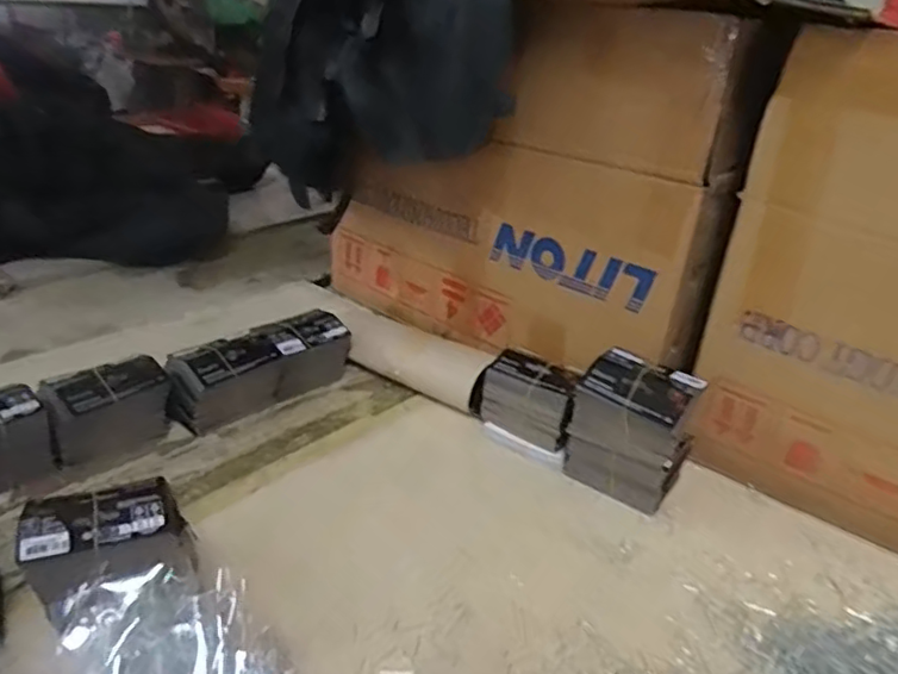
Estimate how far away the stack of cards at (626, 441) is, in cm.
67.6
